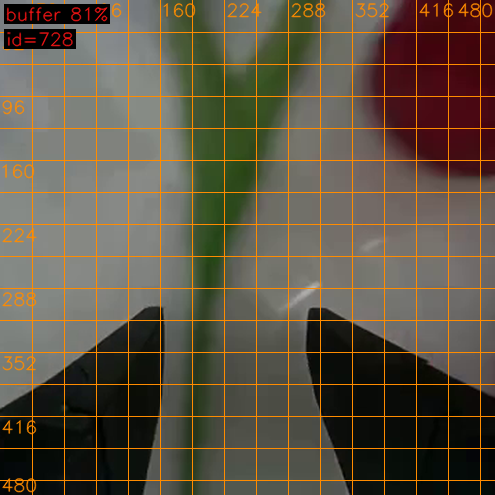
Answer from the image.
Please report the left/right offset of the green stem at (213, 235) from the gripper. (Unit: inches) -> About 0.3 in to the left, I think.
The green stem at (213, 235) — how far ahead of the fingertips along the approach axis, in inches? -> The green stem at (213, 235): 0.9 in.
